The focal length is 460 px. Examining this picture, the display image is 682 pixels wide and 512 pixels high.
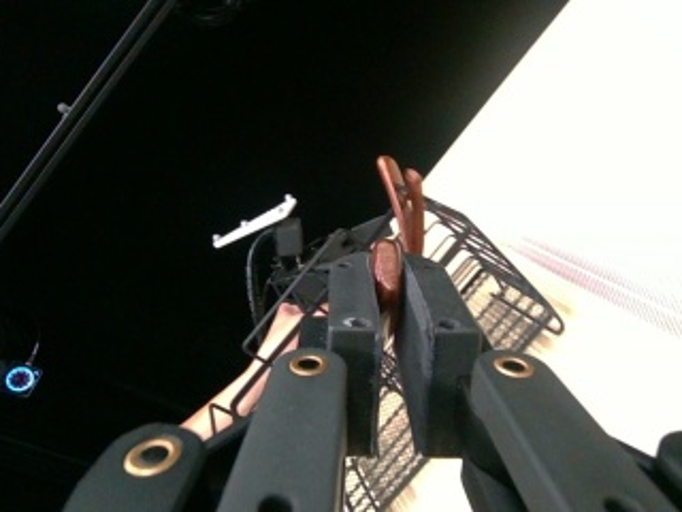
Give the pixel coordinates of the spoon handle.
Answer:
[388, 267]

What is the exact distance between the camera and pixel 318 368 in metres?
0.069

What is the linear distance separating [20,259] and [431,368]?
117.1cm

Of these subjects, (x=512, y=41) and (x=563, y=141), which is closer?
(x=563, y=141)

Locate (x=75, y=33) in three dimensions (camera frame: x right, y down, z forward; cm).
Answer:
(-49.0, -41.2, 84.4)

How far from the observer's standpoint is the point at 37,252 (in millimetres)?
1006

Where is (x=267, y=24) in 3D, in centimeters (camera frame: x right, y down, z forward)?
(-15.5, -48.6, 96.7)

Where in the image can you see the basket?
[489, 280]

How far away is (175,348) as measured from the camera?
48.25 inches

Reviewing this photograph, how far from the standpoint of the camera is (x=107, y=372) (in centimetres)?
119.4

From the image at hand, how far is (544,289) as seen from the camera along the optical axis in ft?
1.160

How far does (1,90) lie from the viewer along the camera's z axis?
0.845 meters

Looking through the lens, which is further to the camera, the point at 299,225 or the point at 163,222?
the point at 163,222

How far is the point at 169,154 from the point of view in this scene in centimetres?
101.1

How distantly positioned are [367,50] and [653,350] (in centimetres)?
94.2

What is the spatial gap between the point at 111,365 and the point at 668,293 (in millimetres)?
1233

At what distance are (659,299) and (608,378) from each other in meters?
0.059

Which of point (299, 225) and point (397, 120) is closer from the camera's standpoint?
point (299, 225)

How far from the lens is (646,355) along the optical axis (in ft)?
0.907
